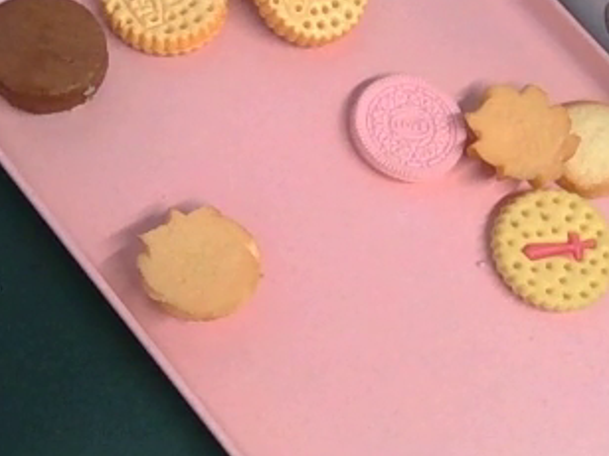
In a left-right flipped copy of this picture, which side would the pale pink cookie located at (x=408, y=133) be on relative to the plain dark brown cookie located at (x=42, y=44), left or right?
left
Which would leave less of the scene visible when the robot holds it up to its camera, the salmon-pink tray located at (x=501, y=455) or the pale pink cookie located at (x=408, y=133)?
the salmon-pink tray
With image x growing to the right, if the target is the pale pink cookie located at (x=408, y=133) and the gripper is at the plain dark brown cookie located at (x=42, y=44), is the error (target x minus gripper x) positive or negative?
positive
